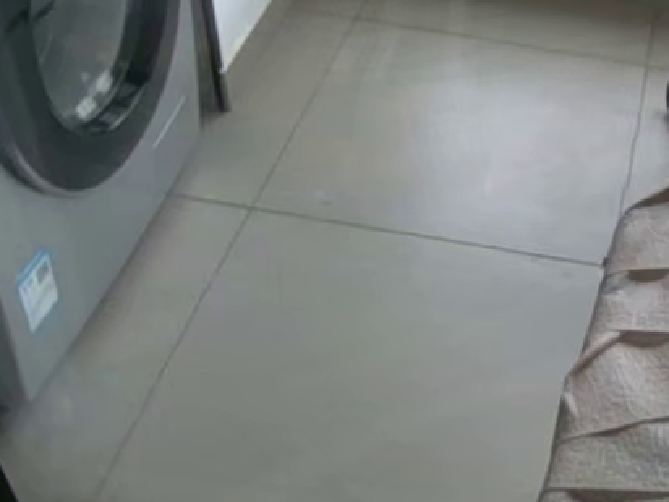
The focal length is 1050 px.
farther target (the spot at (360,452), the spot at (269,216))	spot at (269,216)
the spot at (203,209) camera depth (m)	1.5
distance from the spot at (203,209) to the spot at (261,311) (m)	0.2
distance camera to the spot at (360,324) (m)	1.3
